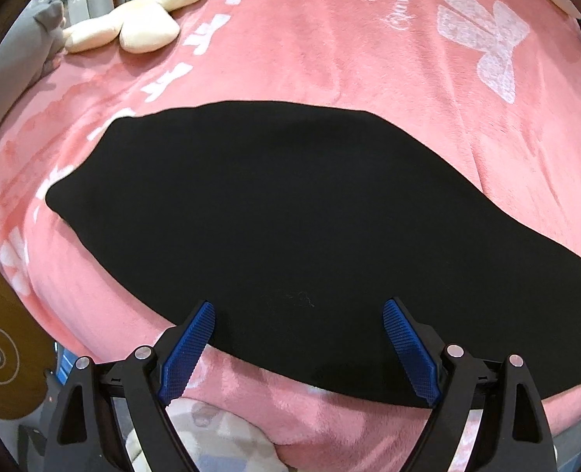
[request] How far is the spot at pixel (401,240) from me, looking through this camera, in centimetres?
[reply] 14.2 centimetres
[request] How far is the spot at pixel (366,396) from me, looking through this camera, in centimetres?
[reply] 10.7 centimetres
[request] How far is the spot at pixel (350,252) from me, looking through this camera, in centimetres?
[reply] 13.9 centimetres
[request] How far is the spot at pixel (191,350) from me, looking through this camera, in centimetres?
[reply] 8.8 centimetres
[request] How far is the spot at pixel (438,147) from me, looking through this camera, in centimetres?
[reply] 26.0 centimetres
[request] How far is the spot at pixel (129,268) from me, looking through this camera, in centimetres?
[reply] 14.7 centimetres
